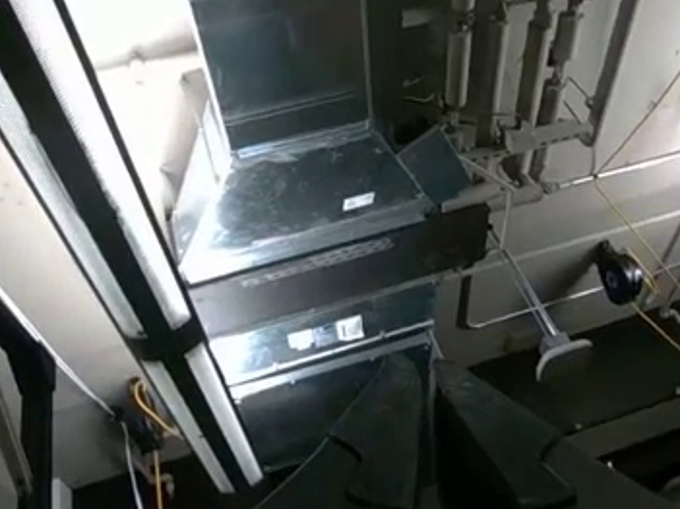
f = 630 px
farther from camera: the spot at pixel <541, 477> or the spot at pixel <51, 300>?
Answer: I think the spot at pixel <51, 300>.
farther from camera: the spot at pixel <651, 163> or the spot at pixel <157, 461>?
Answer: I think the spot at pixel <157, 461>.
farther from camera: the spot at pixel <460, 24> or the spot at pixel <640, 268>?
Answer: I think the spot at pixel <640, 268>.
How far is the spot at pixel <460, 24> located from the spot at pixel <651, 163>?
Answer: Approximately 163cm.
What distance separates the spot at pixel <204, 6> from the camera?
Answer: 156cm or so.
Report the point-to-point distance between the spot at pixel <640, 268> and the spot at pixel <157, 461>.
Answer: They're about 313cm apart.
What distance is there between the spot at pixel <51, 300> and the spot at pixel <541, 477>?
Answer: Around 321cm, point to point.
